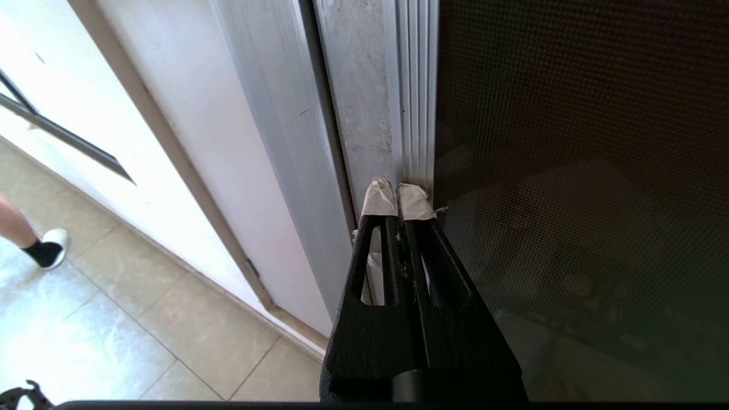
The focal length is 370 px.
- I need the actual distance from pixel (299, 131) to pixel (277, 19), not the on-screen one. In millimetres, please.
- 122 mm.
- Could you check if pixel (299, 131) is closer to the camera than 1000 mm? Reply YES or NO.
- YES.
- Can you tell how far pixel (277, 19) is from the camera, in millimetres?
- 338 mm.
